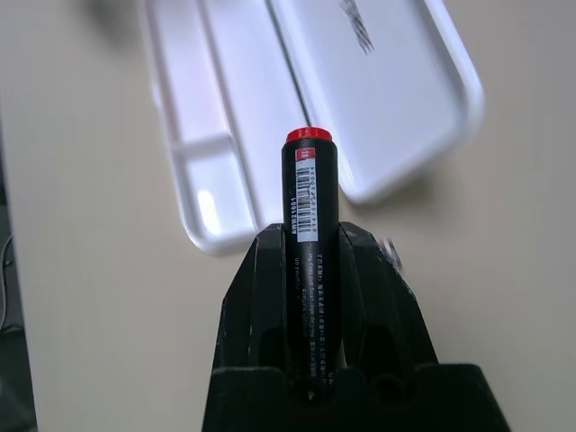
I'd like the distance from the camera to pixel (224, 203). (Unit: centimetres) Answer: 20.5 cm
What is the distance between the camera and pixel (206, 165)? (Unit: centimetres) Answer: 21.1 cm
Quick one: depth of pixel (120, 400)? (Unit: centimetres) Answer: 17.9 cm
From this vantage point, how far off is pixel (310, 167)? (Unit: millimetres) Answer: 108 mm
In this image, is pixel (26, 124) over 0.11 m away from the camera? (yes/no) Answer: Yes
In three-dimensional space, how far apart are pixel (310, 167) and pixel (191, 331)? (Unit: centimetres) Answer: 12.5 cm
